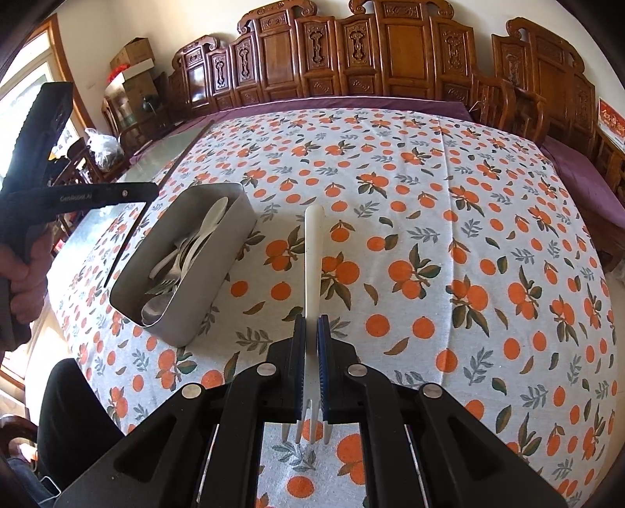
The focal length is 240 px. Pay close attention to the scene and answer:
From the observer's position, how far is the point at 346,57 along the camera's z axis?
88.0 cm

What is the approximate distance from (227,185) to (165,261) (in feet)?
0.440

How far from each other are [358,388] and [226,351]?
0.572ft

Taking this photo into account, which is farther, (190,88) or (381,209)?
(190,88)

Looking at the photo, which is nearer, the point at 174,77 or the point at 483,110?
the point at 483,110

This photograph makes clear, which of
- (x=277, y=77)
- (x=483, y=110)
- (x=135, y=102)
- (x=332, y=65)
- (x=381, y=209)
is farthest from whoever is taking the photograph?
(x=135, y=102)

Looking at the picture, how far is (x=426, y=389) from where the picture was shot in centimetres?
6.6

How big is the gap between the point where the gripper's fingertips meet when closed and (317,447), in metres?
0.107

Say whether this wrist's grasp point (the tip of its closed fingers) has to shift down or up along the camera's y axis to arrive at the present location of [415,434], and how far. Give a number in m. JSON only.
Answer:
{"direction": "down", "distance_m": 0.020}

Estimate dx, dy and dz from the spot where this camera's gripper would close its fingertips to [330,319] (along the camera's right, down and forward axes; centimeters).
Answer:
(1.7, 1.4, 8.5)

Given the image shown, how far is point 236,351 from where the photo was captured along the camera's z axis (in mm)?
209

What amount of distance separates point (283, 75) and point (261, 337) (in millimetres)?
1430

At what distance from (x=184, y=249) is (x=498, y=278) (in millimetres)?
377

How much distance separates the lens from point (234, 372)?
196 millimetres

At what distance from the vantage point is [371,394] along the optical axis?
0.219 ft

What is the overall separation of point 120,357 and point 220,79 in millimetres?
1719

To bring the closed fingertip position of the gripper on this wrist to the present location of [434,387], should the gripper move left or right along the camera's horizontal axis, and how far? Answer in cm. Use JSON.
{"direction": "right", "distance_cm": 4.1}

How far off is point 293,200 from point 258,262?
4.39 inches

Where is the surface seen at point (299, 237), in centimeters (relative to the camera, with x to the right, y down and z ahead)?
(-1.4, -3.1, 28.3)

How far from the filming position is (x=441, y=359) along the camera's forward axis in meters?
0.170

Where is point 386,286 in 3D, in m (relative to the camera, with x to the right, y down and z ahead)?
(0.072, 0.022, 0.223)

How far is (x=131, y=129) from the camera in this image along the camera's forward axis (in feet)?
3.939

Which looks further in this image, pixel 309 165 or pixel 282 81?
pixel 282 81

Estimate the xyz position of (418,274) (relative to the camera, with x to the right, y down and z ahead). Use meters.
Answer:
(0.107, 0.011, 0.224)

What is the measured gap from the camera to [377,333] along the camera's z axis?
198mm

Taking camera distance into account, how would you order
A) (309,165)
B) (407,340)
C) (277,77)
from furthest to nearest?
1. (277,77)
2. (309,165)
3. (407,340)

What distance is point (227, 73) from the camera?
114.7 cm
